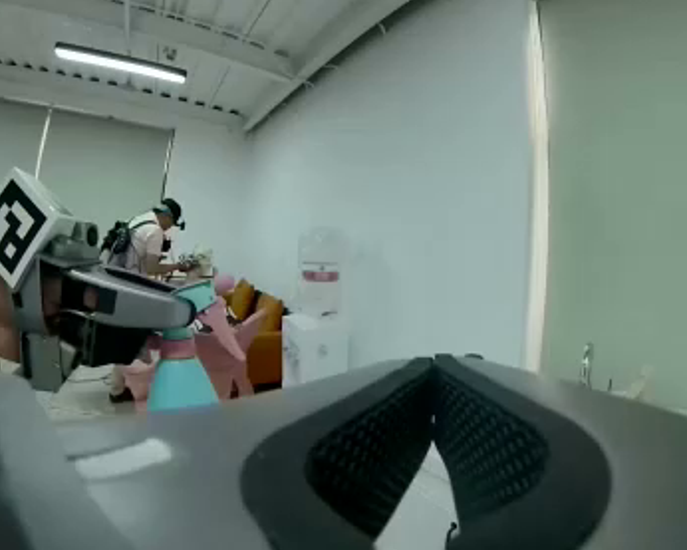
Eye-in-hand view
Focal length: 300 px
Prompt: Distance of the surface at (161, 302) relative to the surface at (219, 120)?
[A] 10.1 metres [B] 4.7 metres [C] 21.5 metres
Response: [B]

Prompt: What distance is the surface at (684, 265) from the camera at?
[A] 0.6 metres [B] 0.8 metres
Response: [A]

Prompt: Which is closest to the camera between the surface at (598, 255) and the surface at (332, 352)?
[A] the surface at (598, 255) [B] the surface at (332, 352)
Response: [A]

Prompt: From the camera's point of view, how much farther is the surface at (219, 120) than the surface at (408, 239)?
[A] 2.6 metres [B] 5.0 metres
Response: [A]

